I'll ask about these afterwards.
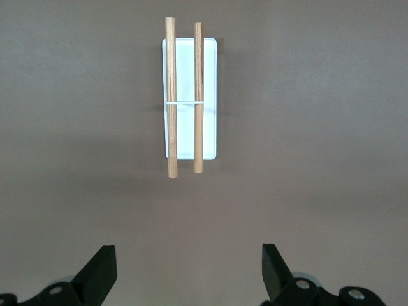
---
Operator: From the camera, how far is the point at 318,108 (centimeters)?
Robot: about 50.2 cm
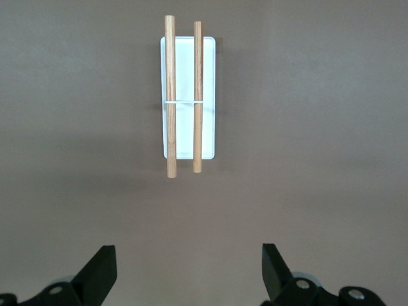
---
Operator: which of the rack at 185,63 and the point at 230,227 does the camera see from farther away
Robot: the point at 230,227
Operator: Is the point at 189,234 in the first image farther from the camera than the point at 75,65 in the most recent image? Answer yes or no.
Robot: yes
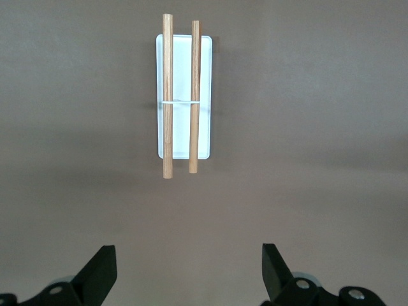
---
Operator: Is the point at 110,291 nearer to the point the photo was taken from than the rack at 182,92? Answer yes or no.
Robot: no
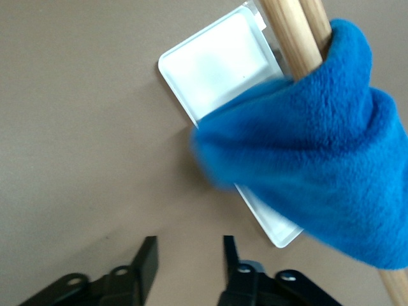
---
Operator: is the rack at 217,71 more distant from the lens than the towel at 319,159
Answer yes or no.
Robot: yes
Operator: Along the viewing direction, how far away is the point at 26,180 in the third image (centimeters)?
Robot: about 51.6 cm
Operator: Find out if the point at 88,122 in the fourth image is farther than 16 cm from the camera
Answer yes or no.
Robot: yes
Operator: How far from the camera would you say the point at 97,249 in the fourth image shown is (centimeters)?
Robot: about 22.4 cm
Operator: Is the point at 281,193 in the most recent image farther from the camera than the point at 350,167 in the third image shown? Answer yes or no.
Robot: no
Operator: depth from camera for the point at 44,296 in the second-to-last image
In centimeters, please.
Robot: about 10.0 cm
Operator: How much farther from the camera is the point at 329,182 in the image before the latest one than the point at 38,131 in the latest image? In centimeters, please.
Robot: 35.0 cm
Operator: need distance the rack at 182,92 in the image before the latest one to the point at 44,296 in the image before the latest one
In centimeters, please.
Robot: about 42.3 cm
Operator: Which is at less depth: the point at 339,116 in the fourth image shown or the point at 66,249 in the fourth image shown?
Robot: the point at 339,116 in the fourth image shown
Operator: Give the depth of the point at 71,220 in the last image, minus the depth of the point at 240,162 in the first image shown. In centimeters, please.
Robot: -31.4 cm
